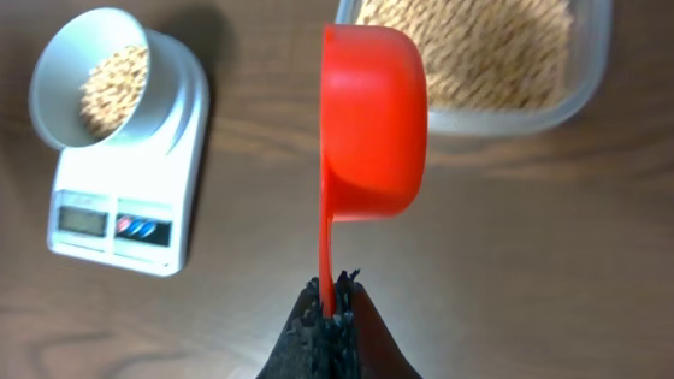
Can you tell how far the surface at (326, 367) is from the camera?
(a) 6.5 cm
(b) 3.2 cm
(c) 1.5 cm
a
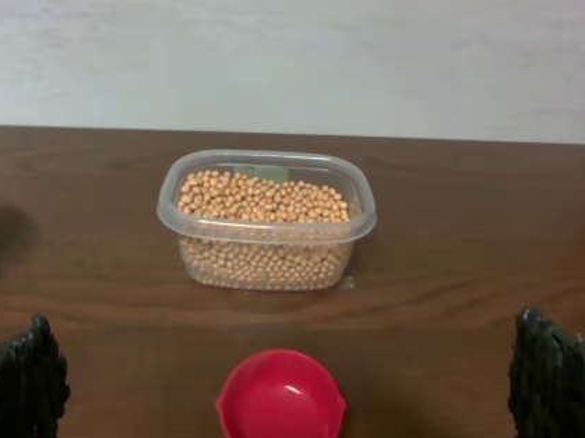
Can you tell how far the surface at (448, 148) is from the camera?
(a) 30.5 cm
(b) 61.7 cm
b
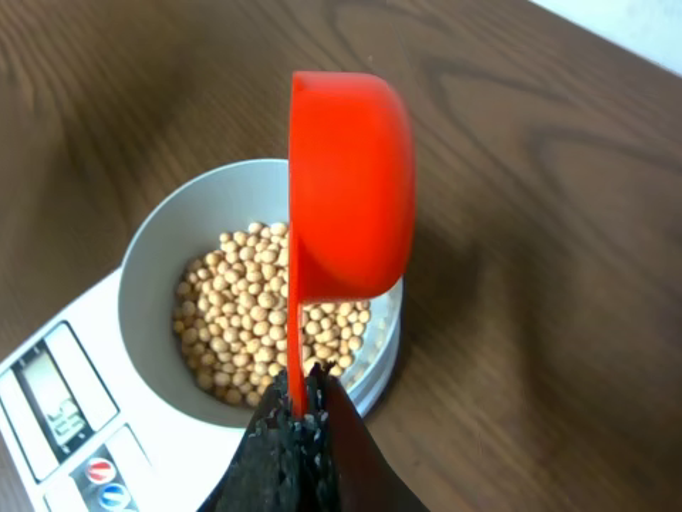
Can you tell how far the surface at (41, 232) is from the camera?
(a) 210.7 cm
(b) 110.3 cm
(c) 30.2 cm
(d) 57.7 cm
c
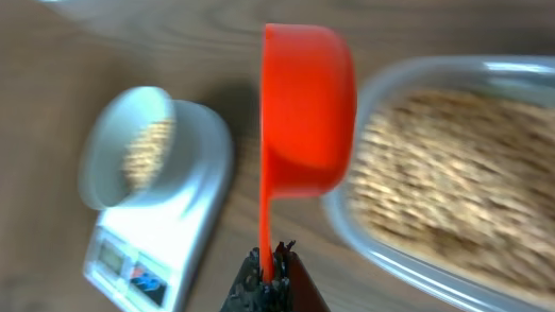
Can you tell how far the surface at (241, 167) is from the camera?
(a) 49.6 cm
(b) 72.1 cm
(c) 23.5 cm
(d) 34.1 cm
d
